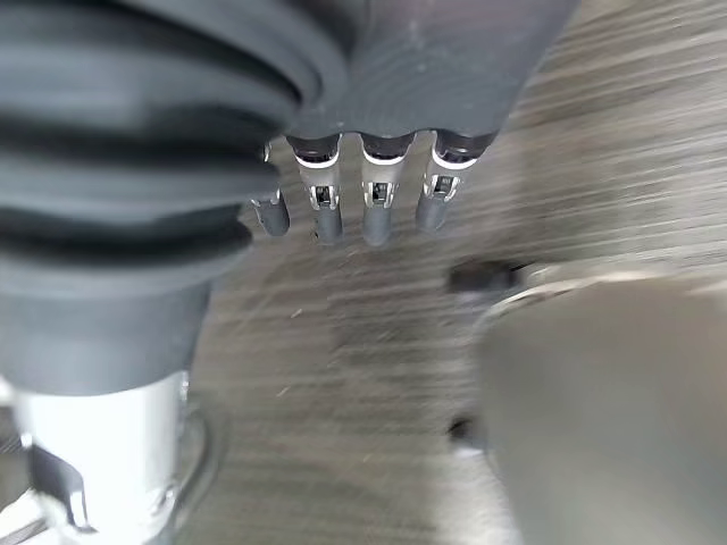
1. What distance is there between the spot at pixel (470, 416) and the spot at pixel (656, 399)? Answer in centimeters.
Around 50.8 cm.
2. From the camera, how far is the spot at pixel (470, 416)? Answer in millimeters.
I'd say 646 mm.
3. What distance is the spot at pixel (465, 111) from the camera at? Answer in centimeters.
Close to 9.3 cm.
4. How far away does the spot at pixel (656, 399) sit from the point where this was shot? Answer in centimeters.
The camera is 17.4 cm from the spot at pixel (656, 399).
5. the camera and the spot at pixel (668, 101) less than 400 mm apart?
no
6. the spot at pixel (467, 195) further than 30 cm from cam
yes
